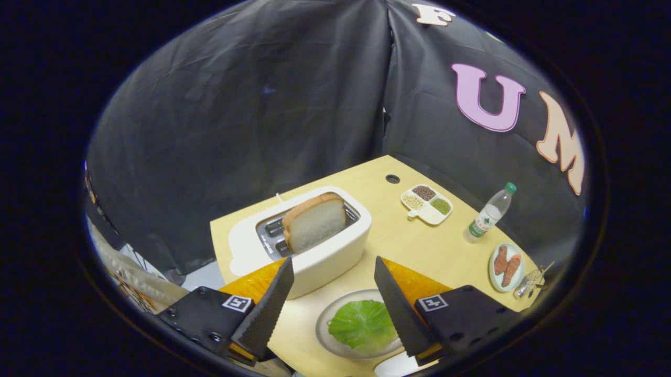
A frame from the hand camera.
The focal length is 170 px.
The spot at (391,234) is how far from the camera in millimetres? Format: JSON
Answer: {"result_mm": 417}
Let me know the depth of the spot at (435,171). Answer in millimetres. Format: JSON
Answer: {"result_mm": 682}
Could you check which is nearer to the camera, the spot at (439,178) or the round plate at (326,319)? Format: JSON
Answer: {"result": "round plate at (326,319)"}
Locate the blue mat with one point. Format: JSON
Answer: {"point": null}
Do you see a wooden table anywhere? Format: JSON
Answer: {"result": true}
